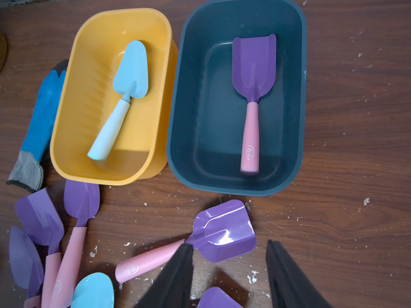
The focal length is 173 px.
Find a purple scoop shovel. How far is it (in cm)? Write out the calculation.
Pixel: (223, 231)
Edges: (116, 267), (250, 222)
Size in the image = sqrt((250 - 116)^2 + (267 - 222)^2) = 141 px
True size: about 20.1 cm
Distance = focal length * true size / size in the image = 173 * 20.1 / 141 = 24.7 cm
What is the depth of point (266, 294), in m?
0.24
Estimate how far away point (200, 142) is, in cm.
28.0
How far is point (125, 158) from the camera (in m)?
0.30
